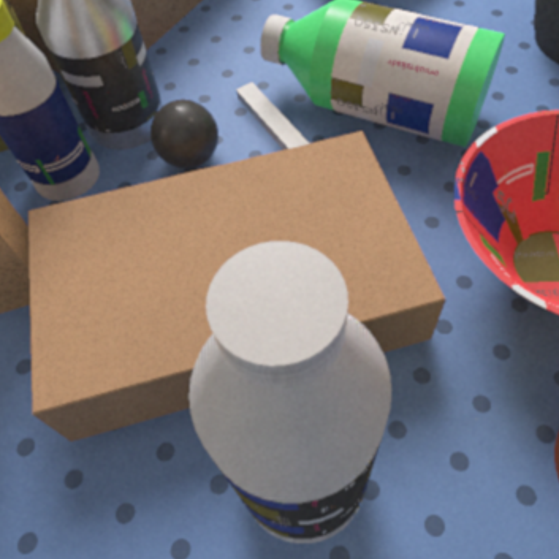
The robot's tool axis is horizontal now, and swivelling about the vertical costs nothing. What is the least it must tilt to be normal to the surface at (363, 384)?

26°

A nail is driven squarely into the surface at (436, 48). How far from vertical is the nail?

22°

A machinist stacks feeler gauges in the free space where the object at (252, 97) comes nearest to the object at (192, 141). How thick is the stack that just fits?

0.034 meters

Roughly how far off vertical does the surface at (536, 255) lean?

90°

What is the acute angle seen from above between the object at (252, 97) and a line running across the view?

58°

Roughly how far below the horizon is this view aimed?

58°

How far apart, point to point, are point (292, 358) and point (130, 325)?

0.162 meters

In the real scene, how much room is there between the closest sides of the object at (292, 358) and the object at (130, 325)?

0.017 meters

